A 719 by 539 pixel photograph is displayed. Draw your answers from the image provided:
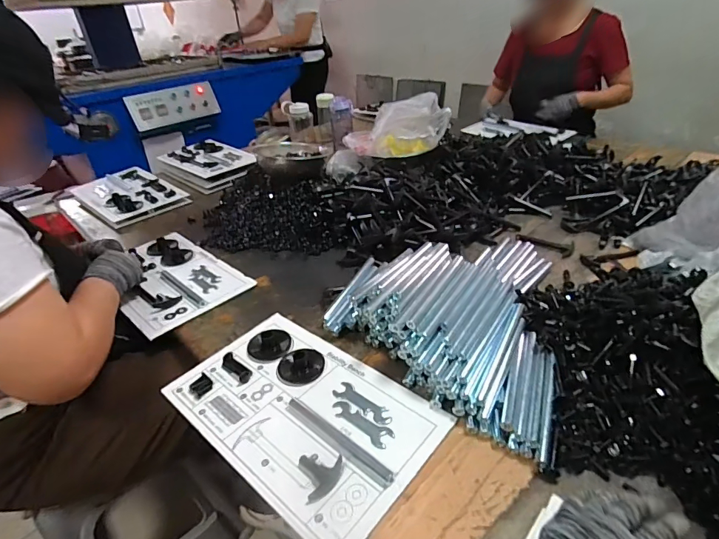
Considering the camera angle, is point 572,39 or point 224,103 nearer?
point 572,39

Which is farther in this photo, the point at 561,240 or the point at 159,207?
the point at 159,207

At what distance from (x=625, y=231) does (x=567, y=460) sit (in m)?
0.645

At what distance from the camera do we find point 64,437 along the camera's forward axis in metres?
0.674

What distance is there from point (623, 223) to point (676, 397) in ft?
1.869

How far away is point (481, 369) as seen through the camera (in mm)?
555

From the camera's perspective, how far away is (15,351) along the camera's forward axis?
545 millimetres

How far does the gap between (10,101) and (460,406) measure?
2.651 ft

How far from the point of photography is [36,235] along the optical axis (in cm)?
65.8

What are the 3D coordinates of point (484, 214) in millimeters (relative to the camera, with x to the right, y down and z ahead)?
(312, -137, 1024)

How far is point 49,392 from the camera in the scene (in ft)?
1.877

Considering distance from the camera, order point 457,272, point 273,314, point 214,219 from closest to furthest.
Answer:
point 457,272 < point 273,314 < point 214,219

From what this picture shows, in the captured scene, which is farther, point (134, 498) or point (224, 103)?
point (224, 103)

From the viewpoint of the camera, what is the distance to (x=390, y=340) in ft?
2.112

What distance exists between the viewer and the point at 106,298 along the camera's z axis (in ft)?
2.361

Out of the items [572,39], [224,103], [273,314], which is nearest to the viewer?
[273,314]

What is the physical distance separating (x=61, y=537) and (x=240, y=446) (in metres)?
0.590

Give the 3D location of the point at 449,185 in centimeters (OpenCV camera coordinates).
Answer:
(24.4, -22.8, 111.7)

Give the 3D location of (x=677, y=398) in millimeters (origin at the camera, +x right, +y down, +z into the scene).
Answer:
(371, 151, 480)

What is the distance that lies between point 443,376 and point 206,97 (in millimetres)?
2457

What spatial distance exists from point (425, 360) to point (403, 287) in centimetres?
12.2

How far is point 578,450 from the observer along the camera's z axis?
1.600 feet

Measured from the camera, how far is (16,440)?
25.61 inches
